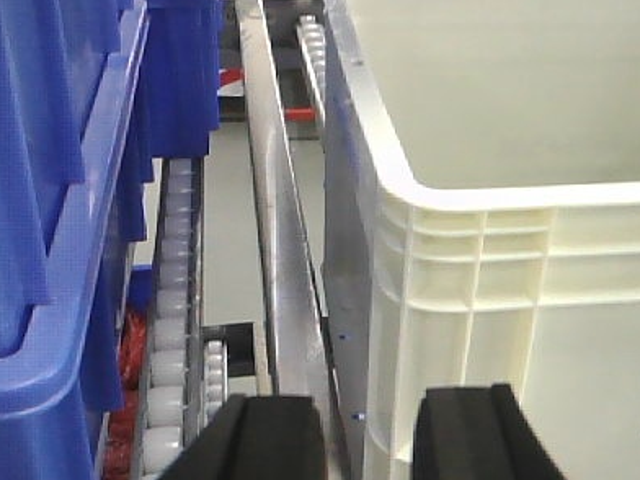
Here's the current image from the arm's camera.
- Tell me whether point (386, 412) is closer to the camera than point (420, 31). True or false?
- true
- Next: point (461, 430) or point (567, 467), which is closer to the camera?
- point (461, 430)
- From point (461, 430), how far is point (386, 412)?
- about 11.0 inches
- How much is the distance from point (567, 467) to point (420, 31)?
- about 11.6 inches
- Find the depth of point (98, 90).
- about 20.1 inches
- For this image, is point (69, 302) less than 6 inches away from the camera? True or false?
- false
